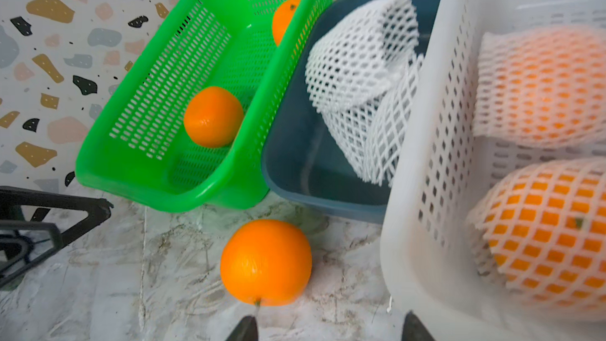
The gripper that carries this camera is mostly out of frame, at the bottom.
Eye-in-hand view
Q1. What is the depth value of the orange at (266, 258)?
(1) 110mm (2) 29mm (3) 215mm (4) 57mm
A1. 3

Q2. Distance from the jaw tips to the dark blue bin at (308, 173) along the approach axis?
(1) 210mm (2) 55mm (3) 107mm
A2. 1

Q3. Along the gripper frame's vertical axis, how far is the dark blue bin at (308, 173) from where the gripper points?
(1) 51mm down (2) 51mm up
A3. 1

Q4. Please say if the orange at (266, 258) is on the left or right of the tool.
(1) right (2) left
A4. 2

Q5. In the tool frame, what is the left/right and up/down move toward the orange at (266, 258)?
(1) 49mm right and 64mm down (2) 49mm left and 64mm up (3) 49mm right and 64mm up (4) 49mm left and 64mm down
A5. 4

